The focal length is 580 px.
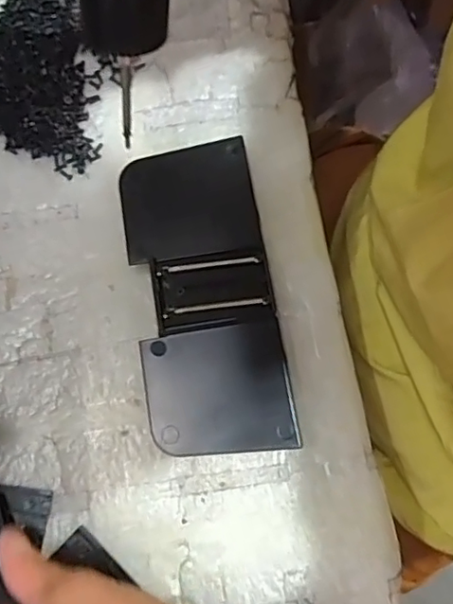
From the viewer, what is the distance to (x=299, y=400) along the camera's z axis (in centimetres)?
30.3

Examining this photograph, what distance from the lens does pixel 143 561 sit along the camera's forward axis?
0.927 feet

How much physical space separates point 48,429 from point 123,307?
74 millimetres

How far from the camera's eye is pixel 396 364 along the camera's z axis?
0.359m

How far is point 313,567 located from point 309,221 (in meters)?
0.181

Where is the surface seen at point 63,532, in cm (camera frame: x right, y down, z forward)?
(-8.1, 11.4, 28.2)

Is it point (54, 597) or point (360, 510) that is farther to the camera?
point (360, 510)

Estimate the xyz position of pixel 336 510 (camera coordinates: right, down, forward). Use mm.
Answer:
(55, 105, 292)

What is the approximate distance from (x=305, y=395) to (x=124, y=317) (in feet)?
0.344

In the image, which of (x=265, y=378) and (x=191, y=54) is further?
(x=191, y=54)

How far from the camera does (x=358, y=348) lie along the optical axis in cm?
37.5

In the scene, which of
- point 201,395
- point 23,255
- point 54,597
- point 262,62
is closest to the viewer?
point 54,597

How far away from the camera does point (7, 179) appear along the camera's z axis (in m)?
0.327

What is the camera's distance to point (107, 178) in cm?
32.9

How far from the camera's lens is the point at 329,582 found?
0.932 ft

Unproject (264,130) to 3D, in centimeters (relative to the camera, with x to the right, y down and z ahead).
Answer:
(2.2, -10.1, 34.1)

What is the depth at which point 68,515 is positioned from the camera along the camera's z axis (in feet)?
0.933

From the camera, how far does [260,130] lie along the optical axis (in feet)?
1.116

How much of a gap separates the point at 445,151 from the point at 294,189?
9.3 centimetres

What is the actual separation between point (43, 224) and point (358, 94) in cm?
83.1

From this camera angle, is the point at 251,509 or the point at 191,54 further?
the point at 191,54

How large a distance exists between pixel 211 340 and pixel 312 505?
97mm

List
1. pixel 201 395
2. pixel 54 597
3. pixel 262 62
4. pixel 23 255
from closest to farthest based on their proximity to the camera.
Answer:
pixel 54 597, pixel 201 395, pixel 23 255, pixel 262 62
